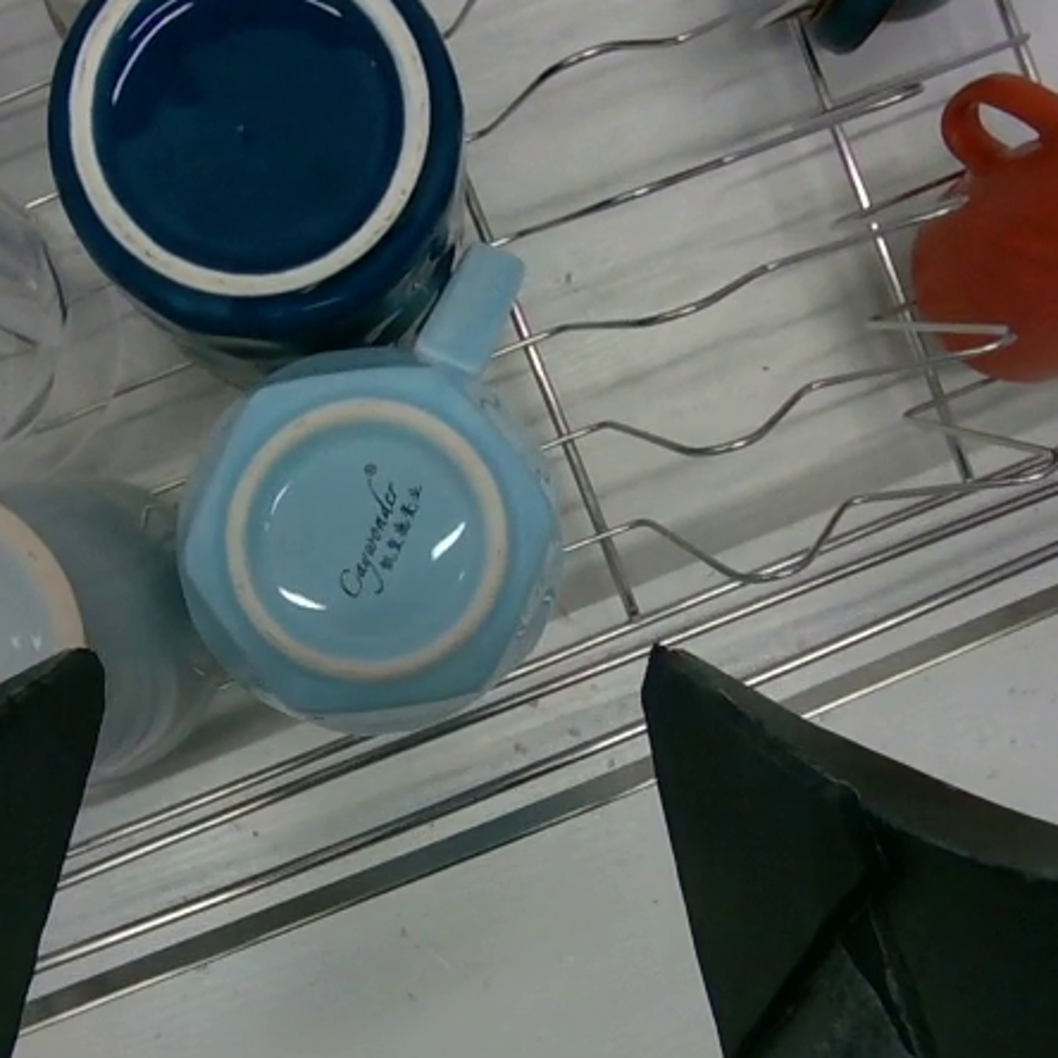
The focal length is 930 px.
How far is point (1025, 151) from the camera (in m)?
0.239
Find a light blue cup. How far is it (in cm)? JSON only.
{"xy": [370, 558], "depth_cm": 15.6}
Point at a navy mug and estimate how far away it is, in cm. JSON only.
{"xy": [260, 141], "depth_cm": 18.0}
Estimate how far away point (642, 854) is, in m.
0.298
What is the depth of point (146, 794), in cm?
29.3
